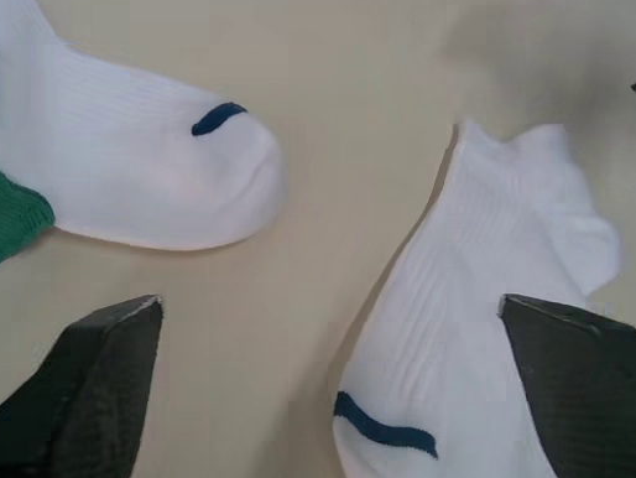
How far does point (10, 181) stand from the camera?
12.6 cm

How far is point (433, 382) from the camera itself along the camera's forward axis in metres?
0.166

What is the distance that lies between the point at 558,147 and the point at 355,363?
197 mm

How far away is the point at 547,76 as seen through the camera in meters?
0.327

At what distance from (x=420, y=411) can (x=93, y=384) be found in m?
0.119

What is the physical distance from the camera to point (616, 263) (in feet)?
0.794

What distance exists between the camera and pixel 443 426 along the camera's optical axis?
0.519 feet

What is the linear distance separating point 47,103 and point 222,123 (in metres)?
0.059

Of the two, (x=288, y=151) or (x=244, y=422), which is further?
(x=288, y=151)

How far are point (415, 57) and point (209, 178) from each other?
162 millimetres

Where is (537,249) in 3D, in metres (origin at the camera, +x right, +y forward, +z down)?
(0.100, 0.227, 0.005)

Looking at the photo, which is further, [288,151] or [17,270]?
[288,151]

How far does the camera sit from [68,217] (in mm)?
139

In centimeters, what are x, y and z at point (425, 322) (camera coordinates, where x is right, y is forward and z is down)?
(3.9, 18.0, 3.1)

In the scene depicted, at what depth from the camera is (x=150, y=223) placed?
152 mm

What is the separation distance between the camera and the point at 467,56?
0.300m

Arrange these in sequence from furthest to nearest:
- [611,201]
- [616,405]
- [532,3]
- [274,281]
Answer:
[532,3], [611,201], [274,281], [616,405]

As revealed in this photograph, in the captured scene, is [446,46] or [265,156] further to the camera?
[446,46]

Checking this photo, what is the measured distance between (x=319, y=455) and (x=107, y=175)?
10.7 centimetres

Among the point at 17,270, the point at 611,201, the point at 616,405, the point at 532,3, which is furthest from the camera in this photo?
the point at 532,3

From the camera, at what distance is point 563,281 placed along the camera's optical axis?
221mm

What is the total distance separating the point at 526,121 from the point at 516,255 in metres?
0.103

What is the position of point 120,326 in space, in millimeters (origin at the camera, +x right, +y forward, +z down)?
(-32, 76, 14)
